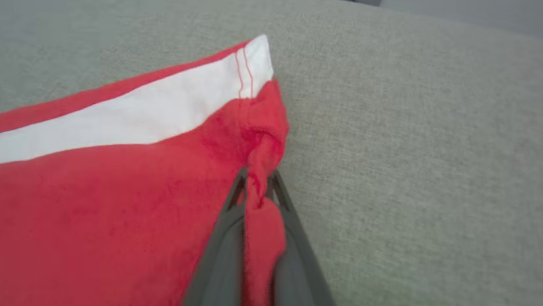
Operator: Guess how far point (92, 29) is from the lens. A rough figure will do. Reply in plain English.
Robot: That's 183 mm.
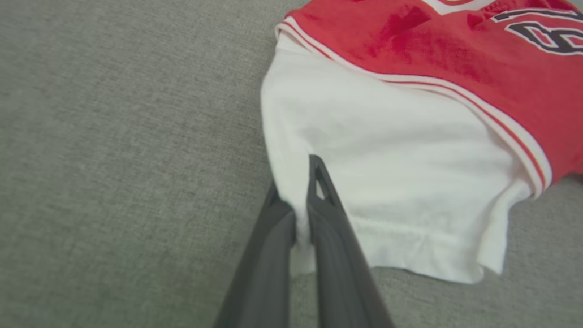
Operator: Guess how far point (81, 164) is from the lens. A rough figure will do. Reply in plain English.
Robot: That's 106 mm.
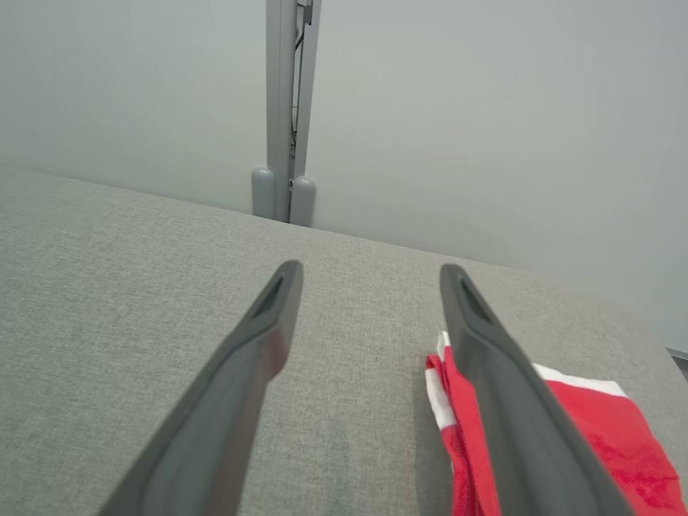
Operator: Guess how far point (124, 61) is from the lens. A rough figure will do. Reply in plain English.
Robot: That's 484 mm.
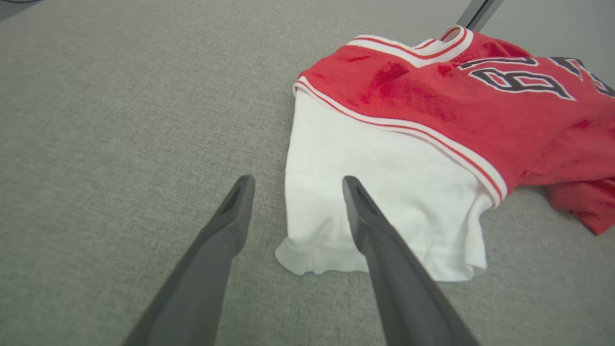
Operator: Guess how far the garment at (432, 110) is from the lens. A rough figure will do. Reply in plain English.
Robot: That's 163 mm.
